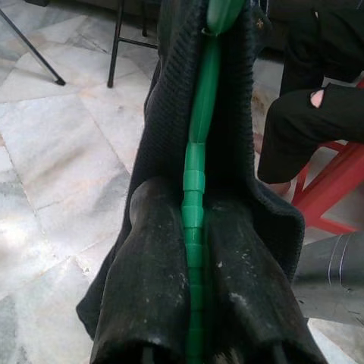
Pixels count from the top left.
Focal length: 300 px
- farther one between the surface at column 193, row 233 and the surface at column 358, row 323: The surface at column 358, row 323
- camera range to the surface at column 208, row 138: 86 millimeters
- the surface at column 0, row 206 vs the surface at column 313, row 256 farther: The surface at column 0, row 206
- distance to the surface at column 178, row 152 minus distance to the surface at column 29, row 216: -787 millimeters
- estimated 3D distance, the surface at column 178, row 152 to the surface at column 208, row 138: 9 millimeters
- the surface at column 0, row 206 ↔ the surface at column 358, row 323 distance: 917 millimeters
